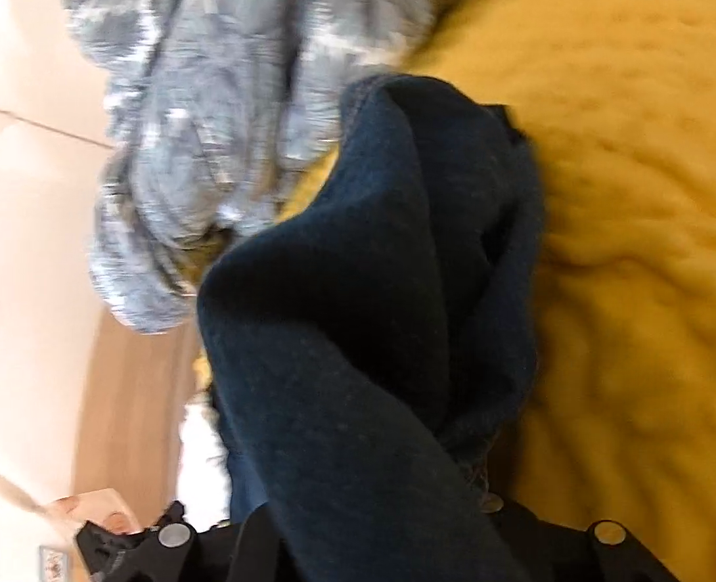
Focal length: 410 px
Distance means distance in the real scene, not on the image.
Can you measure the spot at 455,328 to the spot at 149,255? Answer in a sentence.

Measured point to point, the spot at 455,328 and the spot at 149,255 are 507 mm apart.

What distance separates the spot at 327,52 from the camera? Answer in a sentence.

The range from the camera to the spot at 327,52 is 301 mm.

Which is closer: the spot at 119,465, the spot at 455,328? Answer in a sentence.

Comparing the spot at 119,465 and the spot at 455,328, the smaller distance from the camera belongs to the spot at 455,328.

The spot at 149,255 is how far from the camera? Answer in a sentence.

The spot at 149,255 sits 504 mm from the camera.

